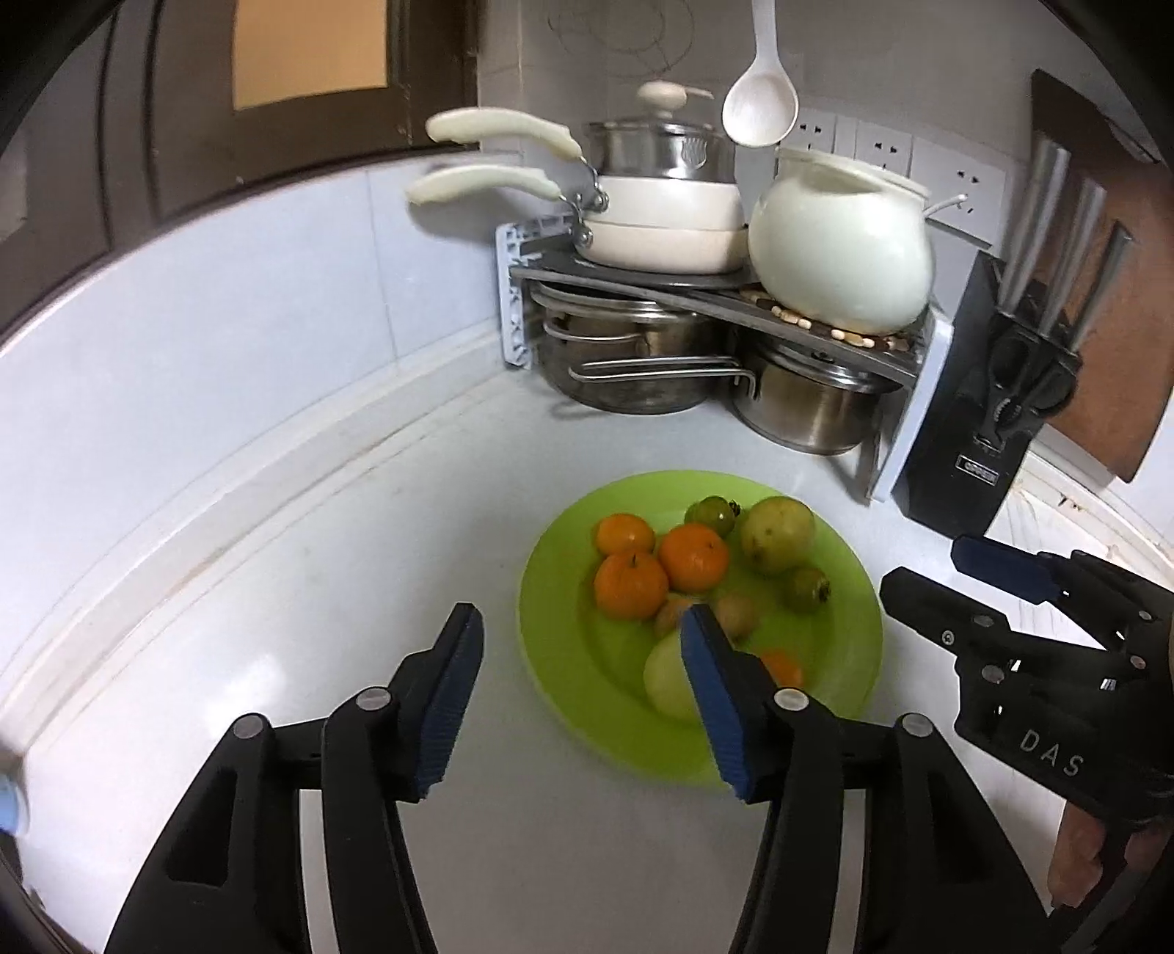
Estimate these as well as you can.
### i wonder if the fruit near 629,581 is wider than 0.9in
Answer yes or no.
Yes.

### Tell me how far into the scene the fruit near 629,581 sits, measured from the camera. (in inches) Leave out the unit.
9.2

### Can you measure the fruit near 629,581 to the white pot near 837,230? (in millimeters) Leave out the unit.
264

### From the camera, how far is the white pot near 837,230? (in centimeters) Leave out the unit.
22.4

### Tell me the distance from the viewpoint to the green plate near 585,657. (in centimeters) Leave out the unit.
22.7

